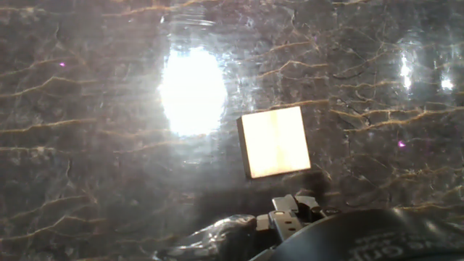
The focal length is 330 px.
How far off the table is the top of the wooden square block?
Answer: 5.8 centimeters.
